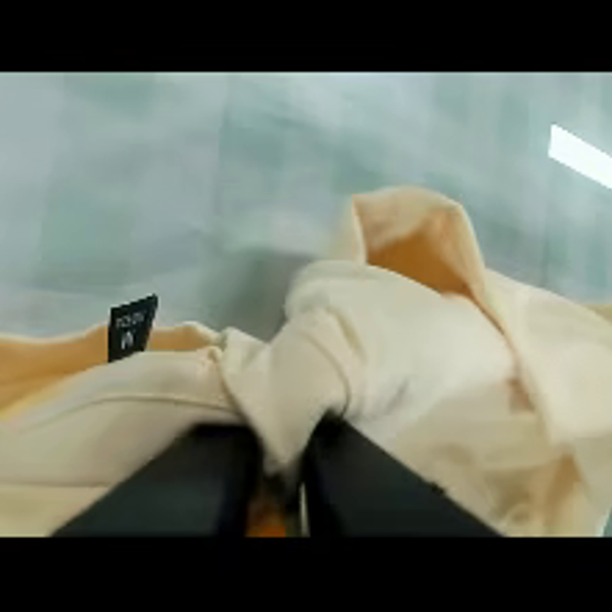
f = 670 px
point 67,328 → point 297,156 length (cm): 15.3
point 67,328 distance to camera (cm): 27.0
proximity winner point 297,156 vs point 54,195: point 54,195
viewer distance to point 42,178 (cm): 26.3
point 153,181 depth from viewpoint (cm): 29.7
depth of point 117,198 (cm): 28.5
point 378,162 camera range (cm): 39.6
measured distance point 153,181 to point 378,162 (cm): 15.1
